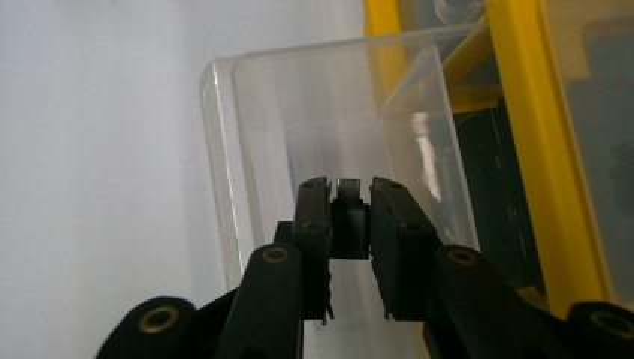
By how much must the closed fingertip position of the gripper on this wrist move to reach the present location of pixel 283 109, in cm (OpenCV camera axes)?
(-2.6, -4.2, 5.5)

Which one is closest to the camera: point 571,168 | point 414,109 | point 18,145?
point 571,168

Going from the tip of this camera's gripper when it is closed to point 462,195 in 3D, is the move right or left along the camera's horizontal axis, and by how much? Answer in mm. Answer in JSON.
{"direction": "right", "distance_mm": 39}

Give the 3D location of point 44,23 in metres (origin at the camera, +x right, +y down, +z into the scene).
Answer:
(-0.171, -0.098, 0.203)

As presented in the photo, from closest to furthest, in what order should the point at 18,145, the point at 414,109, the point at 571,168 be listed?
the point at 571,168
the point at 414,109
the point at 18,145

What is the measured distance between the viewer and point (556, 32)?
0.288 feet

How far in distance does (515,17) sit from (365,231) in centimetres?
7.5

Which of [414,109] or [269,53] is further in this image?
[414,109]

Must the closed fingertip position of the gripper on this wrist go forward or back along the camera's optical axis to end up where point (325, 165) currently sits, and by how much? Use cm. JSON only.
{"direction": "forward", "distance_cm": 9.2}

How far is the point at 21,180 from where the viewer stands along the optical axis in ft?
0.63

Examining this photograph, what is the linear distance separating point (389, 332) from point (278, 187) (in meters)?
0.11

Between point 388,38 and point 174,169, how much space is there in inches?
5.88

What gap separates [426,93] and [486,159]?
0.329 feet

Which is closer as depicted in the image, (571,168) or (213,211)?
(571,168)

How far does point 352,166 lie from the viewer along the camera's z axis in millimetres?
205

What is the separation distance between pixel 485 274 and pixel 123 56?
0.23 metres

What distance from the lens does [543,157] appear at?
0.09 m

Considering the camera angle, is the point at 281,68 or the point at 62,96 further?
the point at 62,96

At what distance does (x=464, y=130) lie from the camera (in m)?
0.20

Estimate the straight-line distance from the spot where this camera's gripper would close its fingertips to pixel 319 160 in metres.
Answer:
0.09

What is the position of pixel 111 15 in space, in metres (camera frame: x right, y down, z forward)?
(-0.131, -0.105, 0.207)

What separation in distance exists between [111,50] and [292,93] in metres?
0.14

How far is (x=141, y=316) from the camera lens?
5.6 centimetres

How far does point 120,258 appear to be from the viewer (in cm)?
18.9

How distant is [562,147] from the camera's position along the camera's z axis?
0.292 ft

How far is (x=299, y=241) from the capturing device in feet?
0.24

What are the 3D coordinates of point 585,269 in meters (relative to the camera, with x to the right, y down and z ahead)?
(0.071, 0.024, 0.085)
